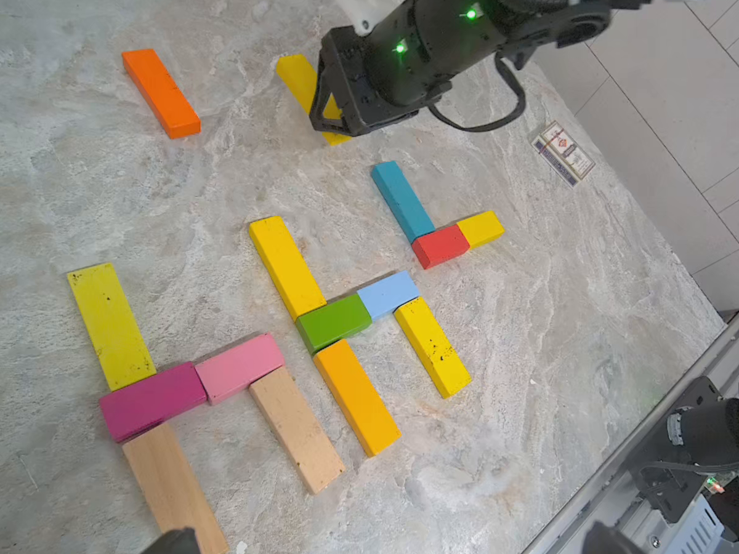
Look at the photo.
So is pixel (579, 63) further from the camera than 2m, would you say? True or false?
False.

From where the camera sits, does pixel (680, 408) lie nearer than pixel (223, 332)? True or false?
False.

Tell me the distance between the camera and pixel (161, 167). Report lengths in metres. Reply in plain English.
The image puts pixel (161, 167) at a depth of 0.369m.

